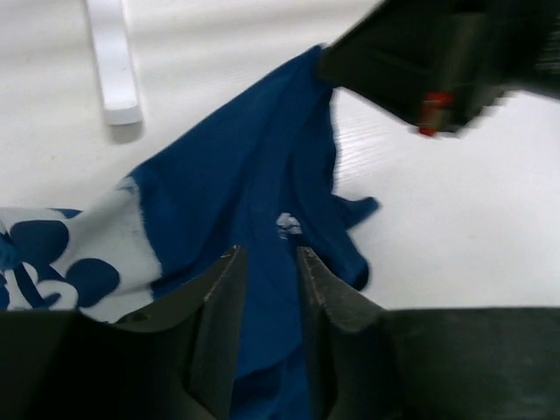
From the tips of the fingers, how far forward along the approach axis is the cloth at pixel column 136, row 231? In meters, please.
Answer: 0.057 m
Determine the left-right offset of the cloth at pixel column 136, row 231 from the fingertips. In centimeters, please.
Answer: left: 9.3 cm
